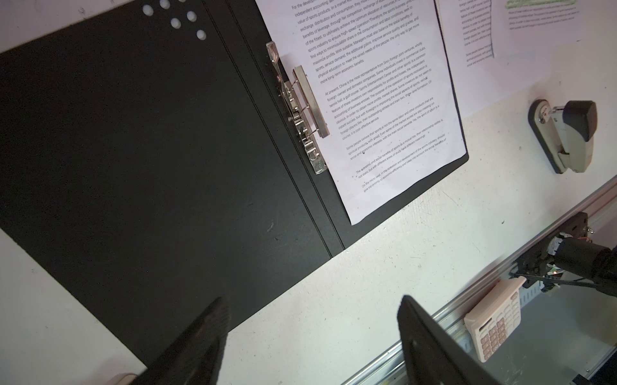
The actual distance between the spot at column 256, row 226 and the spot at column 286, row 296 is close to 9.9 centimetres.
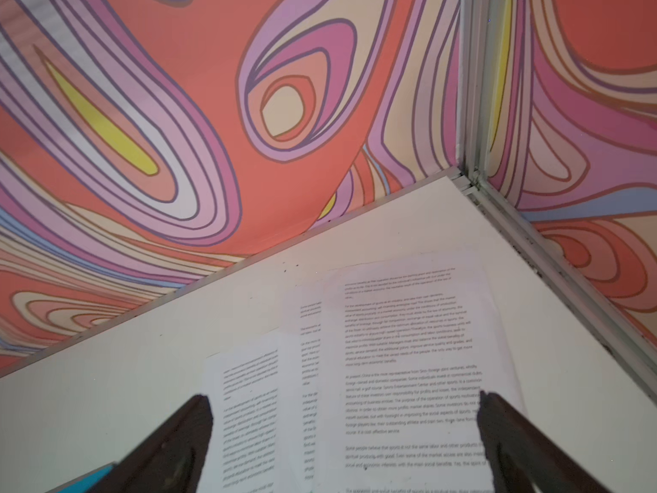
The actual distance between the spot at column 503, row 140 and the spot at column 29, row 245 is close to 69.9 centimetres.
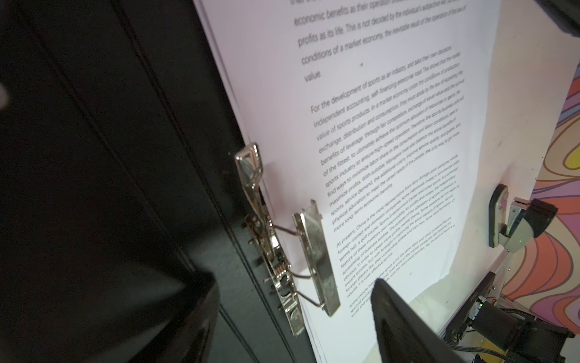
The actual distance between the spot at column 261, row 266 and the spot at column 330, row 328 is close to 9.5 centimetres.
